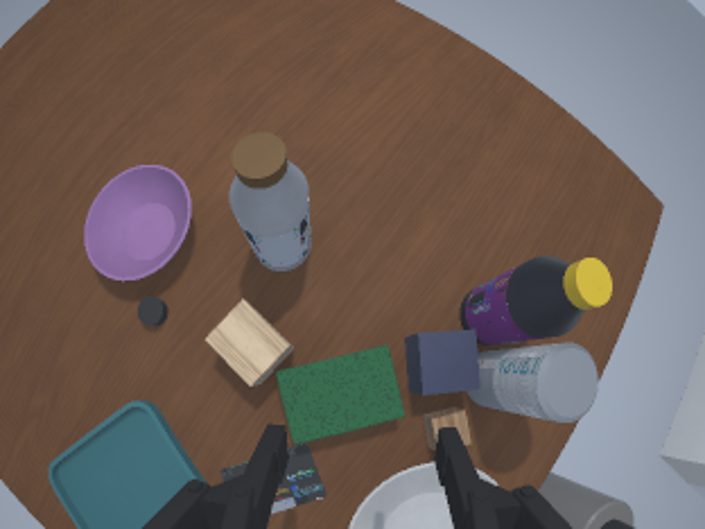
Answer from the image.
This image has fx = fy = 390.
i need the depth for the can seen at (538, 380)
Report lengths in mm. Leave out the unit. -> 210
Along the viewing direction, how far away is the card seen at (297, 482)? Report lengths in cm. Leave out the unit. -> 29.8
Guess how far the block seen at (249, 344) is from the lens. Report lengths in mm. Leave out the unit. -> 277
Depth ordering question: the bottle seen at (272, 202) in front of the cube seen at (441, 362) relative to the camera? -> Yep
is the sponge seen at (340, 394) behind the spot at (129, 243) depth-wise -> Nope
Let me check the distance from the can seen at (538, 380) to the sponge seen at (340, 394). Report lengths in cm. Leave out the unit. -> 15.1
